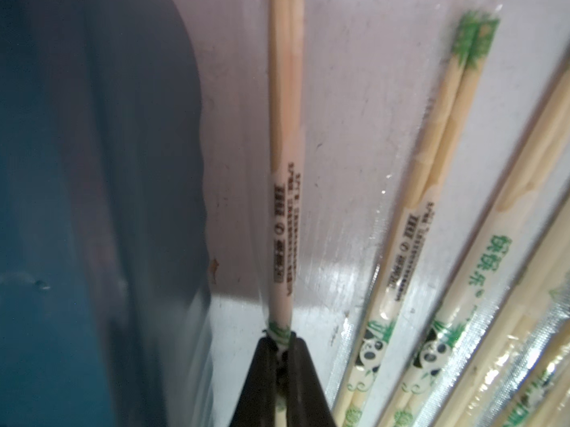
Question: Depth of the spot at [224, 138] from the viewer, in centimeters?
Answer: I'd estimate 8.9 centimeters.

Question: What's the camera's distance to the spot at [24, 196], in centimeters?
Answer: Looks like 9.0 centimeters.

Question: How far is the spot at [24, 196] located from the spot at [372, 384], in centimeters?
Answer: Just about 15.0 centimeters.

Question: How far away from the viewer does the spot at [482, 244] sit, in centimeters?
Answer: Estimated at 9.6 centimeters.

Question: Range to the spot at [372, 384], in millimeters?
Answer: Depth: 120 millimeters.

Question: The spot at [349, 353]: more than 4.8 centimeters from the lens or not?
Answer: Yes.

